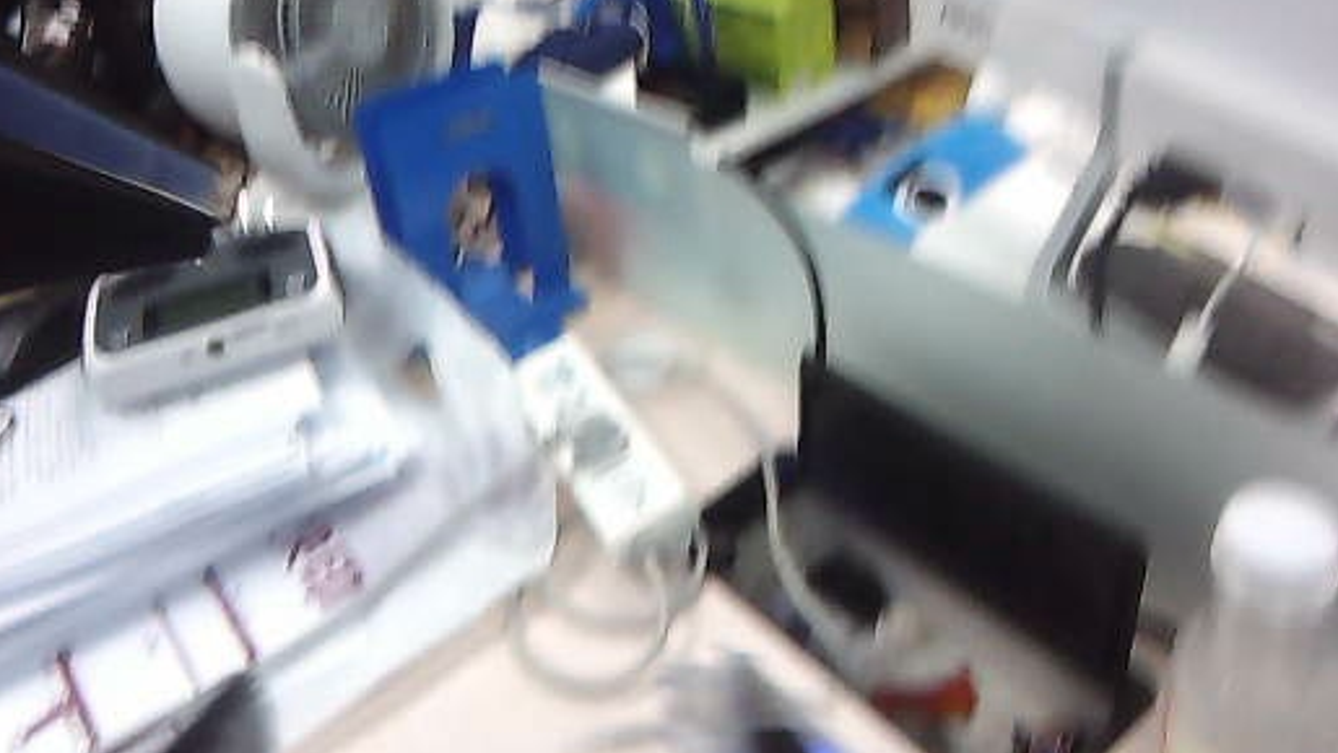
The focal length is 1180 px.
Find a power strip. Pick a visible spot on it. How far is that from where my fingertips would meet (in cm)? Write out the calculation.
Where the fingertips would meet: at (499, 689), depth ≈ 9.6 cm
Power strip: at (622, 479), depth ≈ 72.5 cm
Ahead = object depth − fingertip depth = 72.5 − 9.6 = 62.9 cm
Right of the fingertips ≈ 1.6 cm
Down from the fingertips ≈ 11.6 cm
Distance = √(ahead² + right² + down²) = √(62.9² + 1.6² + 11.6²) = 64.0 cm
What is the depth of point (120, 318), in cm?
82.2
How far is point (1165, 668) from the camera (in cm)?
61.0
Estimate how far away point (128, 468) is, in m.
0.752
